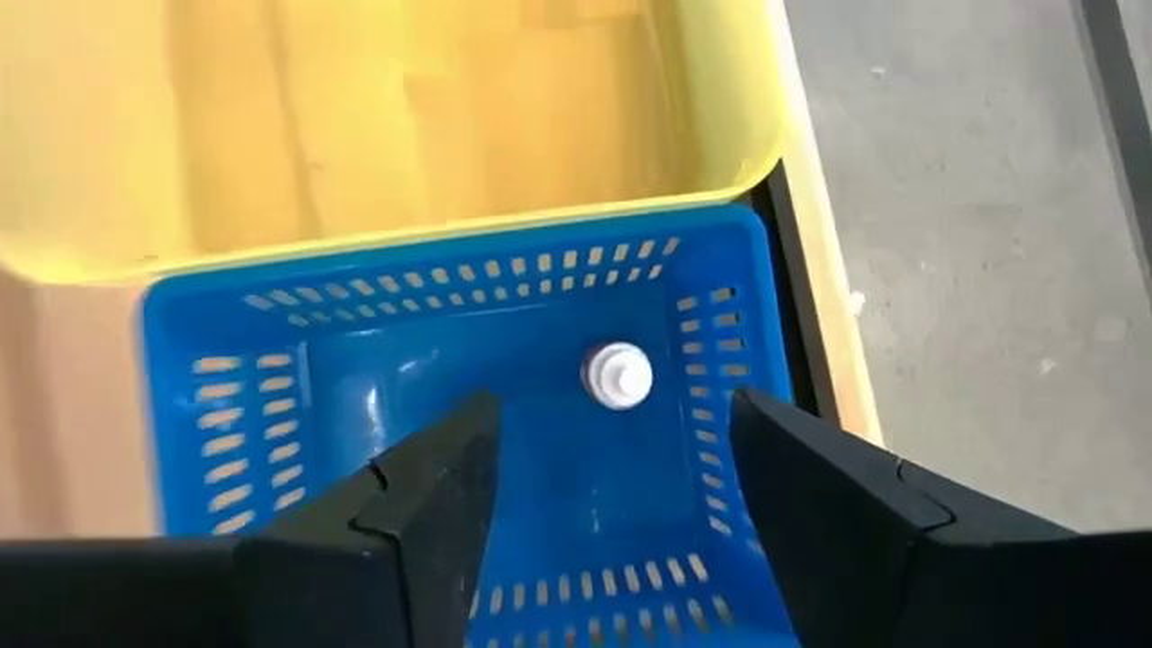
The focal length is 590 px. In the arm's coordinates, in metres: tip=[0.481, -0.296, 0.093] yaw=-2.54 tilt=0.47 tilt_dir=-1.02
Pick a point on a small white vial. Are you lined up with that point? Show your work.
Small white vial: at (618, 368)
Where the gripper would land: (605, 410)
Gap right in the picture ~ 0.004 m
Gap up in the picture ~ 0.011 m
Picture right, in the arm's axes = (cos(yaw), sin(yaw)) = (cos(-2.54), sin(-2.54)) = (-0.824, -0.566)
Picture up, in the arm's axes = (-sin(yaw), cos(yaw)) = (0.566, -0.824)
Move = gap right * picture right + gap up * picture up = 0.004 * (-0.824, -0.566) + 0.011 * (0.566, -0.824) = (0.003, -0.011) m
Goal = tip + move = (0.481, -0.296) + (0.003, -0.011) = (0.484, -0.307) m
Distance to move = sqrt(0.003**2 + (-0.011)**2) = 0.011 m
Lined up (within 0.02 m)? 0.011 < 0.02, so yes
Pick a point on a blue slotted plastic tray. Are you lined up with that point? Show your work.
Blue slotted plastic tray: at (321, 351)
Where the gripper would land: (605, 410)
Gap right in the picture ~ -0.090 m
Gap up in the picture ~ 0.017 m
Picture right, in the arm's axes = (cos(yaw), sin(yaw)) = (cos(-2.54), sin(-2.54)) = (-0.824, -0.566)
Picture up, in the arm's axes = (-sin(yaw), cos(yaw)) = (0.566, -0.824)
Move = gap right * picture right + gap up * picture up = -0.090 * (-0.824, -0.566) + 0.017 * (0.566, -0.824) = (0.084, 0.037) m
Goal = tip + move = (0.481, -0.296) + (0.084, 0.037) = (0.565, -0.259) m
Distance to move = sqrt(0.084**2 + 0.037**2) = 0.092 m
Lined up (within 0.02 m)? 0.092 >= 0.02, so no
